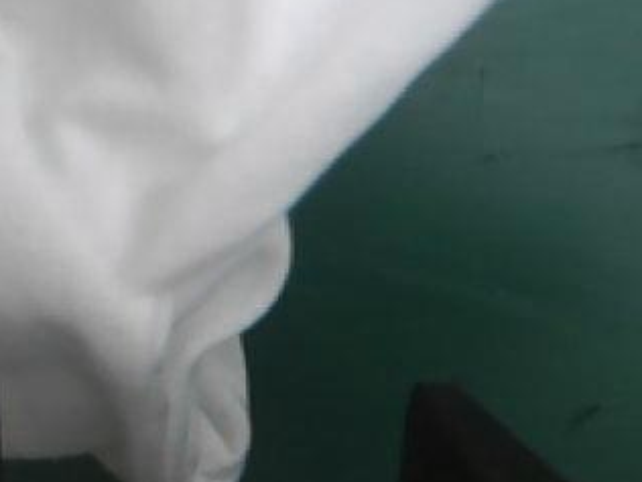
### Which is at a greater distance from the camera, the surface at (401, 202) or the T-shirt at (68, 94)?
The surface at (401, 202) is farther.

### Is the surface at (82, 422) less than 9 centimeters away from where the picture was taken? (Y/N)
N

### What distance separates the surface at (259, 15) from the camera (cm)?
The camera is 11.6 centimeters from the surface at (259, 15).

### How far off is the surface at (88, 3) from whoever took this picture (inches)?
It's 4.7 inches away.

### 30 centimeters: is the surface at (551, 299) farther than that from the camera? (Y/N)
N

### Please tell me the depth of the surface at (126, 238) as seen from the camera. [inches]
Maybe 4.5 inches.

